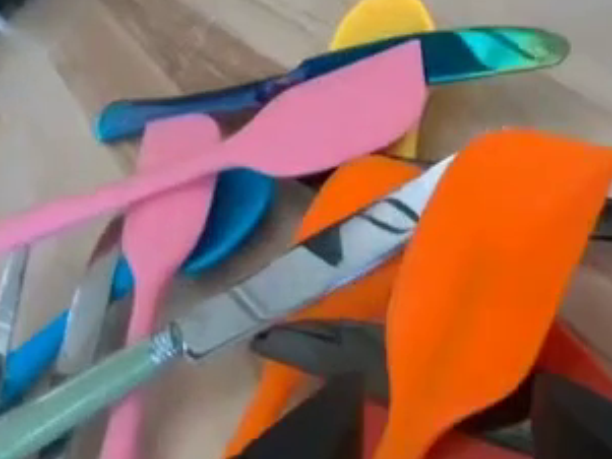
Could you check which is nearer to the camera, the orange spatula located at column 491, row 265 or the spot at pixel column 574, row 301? Looks like the orange spatula located at column 491, row 265.
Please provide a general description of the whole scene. Several kitchen utensils lie in an overlapping pile on a light brown surface. Pink and orange spatulas are prominent among them, together with a knife that has a pale green handle and another with a shiny blue-green finish. Blue, yellow and red items are partly visible beneath or behind the others.
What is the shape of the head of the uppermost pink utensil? A flat paddle with a slanted end
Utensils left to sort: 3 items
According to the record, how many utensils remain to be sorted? There are 3 items left to sort.
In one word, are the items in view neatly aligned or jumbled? Jumbled
